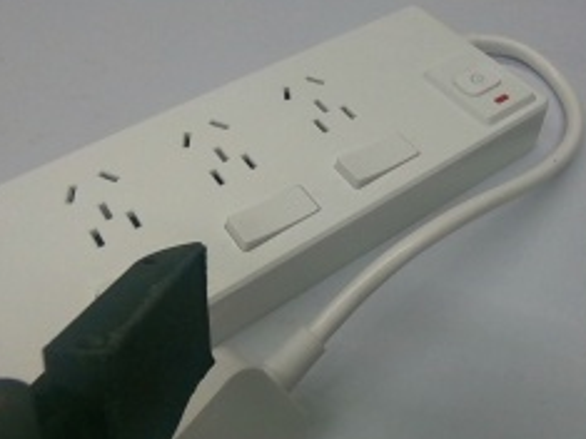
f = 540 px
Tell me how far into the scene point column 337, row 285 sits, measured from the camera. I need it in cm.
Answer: From the viewpoint of this photo, point column 337, row 285 is 19.5cm away.
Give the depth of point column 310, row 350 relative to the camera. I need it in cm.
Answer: Point column 310, row 350 sits 15.2cm from the camera.
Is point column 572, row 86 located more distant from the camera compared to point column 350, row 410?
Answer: yes
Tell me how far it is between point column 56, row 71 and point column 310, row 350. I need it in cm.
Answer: A straight line from point column 56, row 71 to point column 310, row 350 would be 21.1cm long.
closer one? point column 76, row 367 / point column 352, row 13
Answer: Between point column 352, row 13 and point column 76, row 367, the nearer to the camera turns out to be point column 76, row 367.
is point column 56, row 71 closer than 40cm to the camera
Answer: yes
